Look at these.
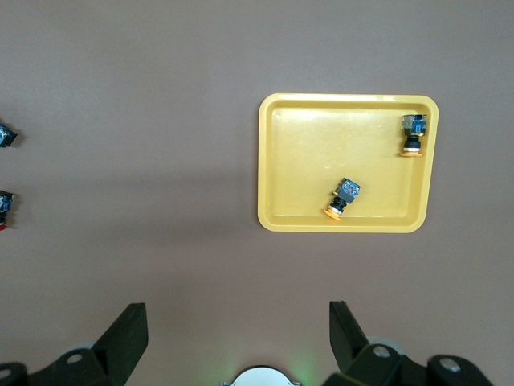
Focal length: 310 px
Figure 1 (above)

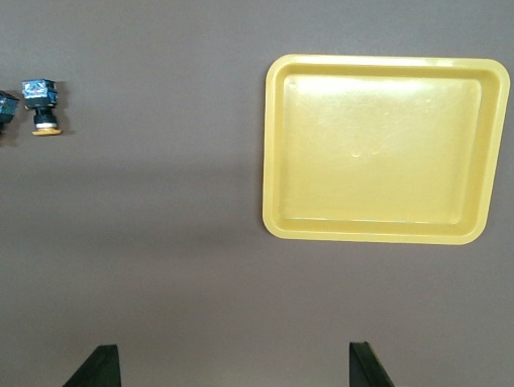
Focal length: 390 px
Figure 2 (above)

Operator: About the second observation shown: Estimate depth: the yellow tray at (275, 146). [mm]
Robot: 574
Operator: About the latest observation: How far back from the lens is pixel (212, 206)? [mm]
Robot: 613
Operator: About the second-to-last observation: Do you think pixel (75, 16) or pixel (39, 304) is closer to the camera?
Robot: pixel (75, 16)
